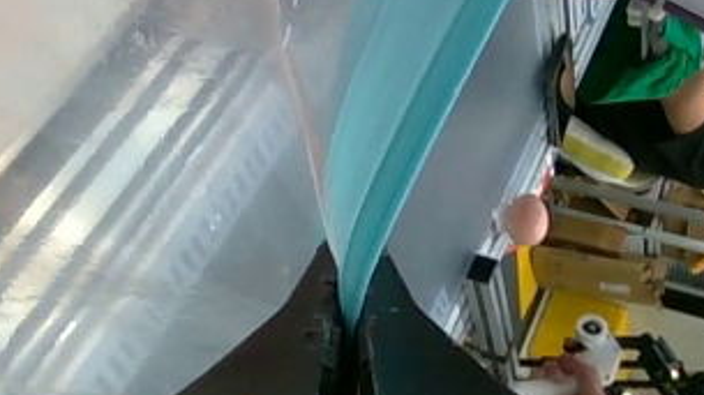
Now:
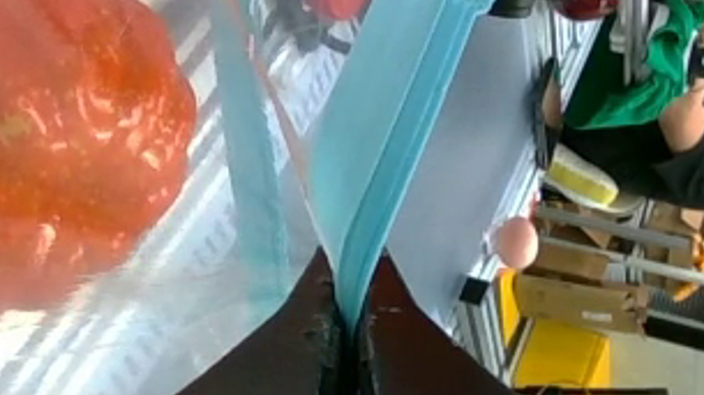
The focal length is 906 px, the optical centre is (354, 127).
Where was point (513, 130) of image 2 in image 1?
[524, 108]
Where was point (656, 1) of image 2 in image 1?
out of view
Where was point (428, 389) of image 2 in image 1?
on the gripper
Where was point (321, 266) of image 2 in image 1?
on the gripper
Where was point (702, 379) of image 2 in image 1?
out of view
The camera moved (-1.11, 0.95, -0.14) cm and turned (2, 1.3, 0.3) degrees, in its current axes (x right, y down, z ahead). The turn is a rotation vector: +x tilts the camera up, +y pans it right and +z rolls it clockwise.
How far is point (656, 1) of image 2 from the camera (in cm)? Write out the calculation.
In image 1: out of view, so can't triangulate
Depth by eye ≈ 145.4 cm
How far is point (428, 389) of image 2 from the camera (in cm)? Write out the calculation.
In image 1: it moves with the camera, so can't triangulate
Depth by eye ≈ 8.5 cm
